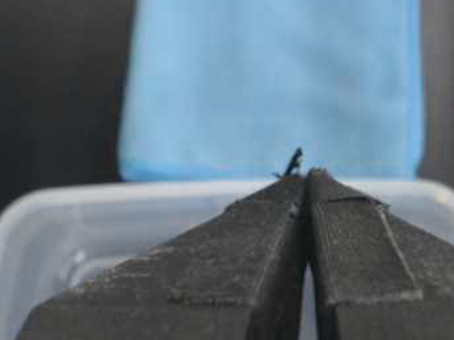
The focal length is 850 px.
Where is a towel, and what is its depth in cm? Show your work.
Location: (272, 55)
Edges: (130, 53), (421, 53)
Apparent size = 421 − 130 = 291 px
Physical size ≈ 15.4 cm
Depth = focal length × physical size / apparent size = 850 × 15.4 / 291 = 45.0 cm
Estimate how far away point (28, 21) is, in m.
0.47
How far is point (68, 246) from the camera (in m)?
0.41
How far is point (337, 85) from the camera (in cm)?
43.7
